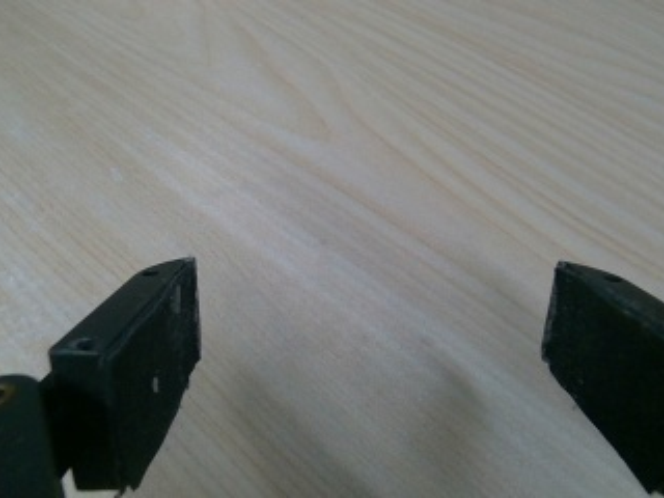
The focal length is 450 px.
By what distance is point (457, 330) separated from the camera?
4.91 inches

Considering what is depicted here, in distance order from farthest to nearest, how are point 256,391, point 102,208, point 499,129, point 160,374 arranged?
1. point 499,129
2. point 102,208
3. point 256,391
4. point 160,374

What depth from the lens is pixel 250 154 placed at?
5.79 inches

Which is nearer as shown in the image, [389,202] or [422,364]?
[422,364]

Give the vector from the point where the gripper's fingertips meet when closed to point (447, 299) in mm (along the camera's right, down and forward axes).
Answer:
(25, 8, 16)

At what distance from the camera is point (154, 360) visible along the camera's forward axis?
7.3cm

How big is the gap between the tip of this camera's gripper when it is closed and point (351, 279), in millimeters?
17

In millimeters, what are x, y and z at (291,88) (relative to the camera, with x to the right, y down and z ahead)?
(-15, -58, 162)

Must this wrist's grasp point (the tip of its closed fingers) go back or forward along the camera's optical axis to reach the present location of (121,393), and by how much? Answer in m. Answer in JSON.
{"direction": "back", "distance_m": 0.049}

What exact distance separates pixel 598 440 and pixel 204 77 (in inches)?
6.51

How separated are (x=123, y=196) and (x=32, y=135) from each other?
0.040 m

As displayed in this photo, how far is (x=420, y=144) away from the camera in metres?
0.155

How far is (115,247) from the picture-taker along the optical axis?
0.420 ft

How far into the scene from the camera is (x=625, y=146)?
162 mm

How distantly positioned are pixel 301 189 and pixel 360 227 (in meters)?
0.022

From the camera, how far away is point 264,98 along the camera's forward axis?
0.522ft

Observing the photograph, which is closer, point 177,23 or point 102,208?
point 102,208

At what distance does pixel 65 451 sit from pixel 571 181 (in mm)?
157

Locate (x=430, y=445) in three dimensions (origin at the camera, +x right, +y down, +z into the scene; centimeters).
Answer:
(2.4, 4.8, 11.0)

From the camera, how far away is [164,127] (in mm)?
149

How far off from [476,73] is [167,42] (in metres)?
0.118

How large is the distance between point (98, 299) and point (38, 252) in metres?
0.024

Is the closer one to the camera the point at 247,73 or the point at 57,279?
the point at 57,279

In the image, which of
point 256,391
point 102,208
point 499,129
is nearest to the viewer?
point 256,391

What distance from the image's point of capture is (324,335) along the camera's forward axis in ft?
0.398

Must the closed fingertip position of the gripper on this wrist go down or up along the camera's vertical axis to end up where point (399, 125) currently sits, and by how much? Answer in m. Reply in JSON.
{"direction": "up", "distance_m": 0.050}

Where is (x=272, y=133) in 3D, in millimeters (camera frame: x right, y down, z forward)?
(-20, -39, 152)
